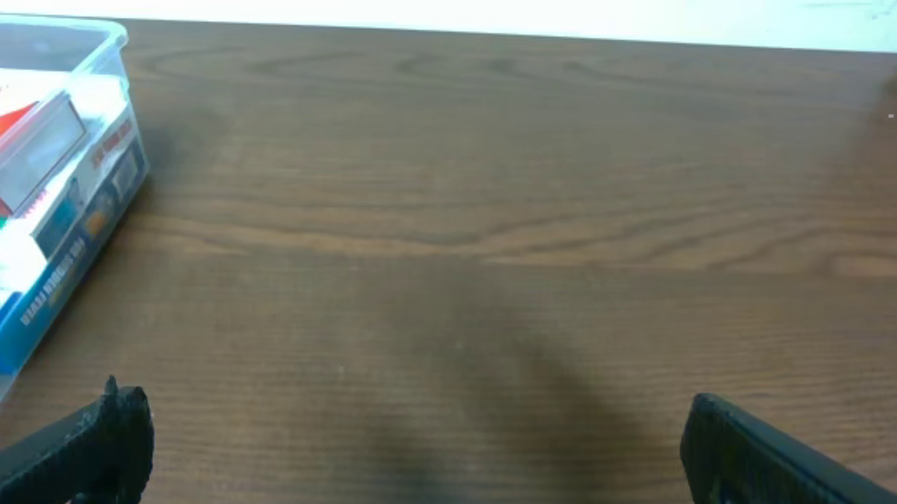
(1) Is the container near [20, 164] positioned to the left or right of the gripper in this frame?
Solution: Left.
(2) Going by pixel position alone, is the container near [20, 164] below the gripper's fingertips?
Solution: No.
